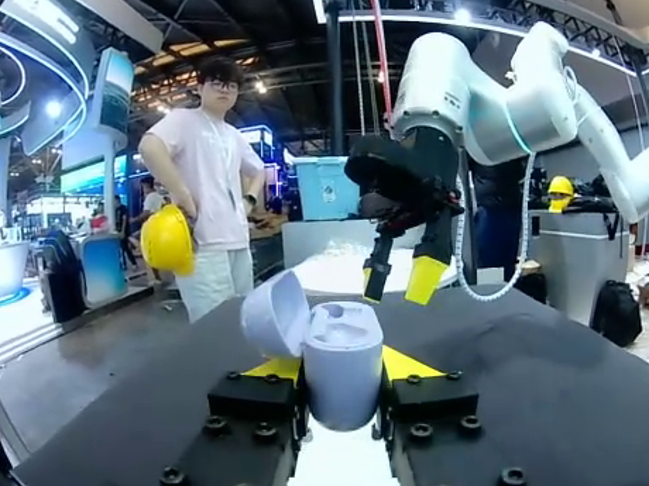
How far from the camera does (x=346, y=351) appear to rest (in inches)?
3.14

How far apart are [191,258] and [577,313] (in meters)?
2.213

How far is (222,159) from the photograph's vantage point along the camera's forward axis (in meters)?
0.992

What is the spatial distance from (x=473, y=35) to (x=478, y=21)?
154.4cm

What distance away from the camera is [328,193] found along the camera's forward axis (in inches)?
56.62

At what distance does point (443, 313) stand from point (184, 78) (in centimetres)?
619.0

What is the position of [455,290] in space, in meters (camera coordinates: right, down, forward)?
(0.290, 0.109, 0.613)

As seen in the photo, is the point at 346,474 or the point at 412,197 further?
the point at 412,197

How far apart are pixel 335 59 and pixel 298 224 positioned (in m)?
2.148

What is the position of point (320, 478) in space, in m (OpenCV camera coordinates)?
(-0.006, 0.170, 0.165)

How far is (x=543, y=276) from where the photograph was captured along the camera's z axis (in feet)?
5.750

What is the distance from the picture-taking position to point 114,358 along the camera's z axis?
4.994 ft

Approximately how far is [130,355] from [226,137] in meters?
1.596

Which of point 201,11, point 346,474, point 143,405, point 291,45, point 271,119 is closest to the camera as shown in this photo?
point 346,474

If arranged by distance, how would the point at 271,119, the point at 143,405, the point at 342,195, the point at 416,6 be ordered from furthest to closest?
1. the point at 271,119
2. the point at 416,6
3. the point at 342,195
4. the point at 143,405

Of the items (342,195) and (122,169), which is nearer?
(342,195)

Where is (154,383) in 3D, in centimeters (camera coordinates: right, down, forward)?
(-21.3, 17.4, 29.4)

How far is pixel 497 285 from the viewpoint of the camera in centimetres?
59.0

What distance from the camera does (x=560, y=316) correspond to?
0.377m

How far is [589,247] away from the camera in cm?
129.5

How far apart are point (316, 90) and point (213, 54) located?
7.690 ft

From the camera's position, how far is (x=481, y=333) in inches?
15.31

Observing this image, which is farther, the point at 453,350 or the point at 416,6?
the point at 416,6
